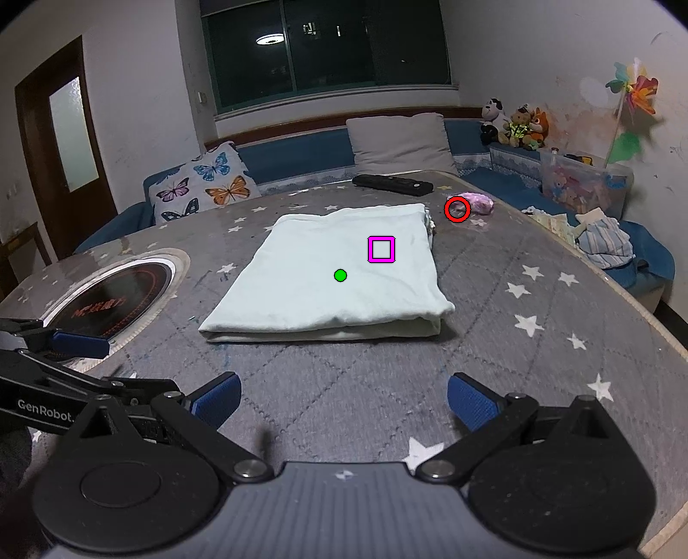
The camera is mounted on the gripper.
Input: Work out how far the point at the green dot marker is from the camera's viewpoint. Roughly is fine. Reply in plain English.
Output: 24cm from the camera.
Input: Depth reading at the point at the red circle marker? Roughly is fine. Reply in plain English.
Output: Around 42cm.
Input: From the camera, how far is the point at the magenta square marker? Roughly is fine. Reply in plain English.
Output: Its depth is about 27cm.
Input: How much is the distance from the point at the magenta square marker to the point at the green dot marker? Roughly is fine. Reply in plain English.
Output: Looks like 5cm.
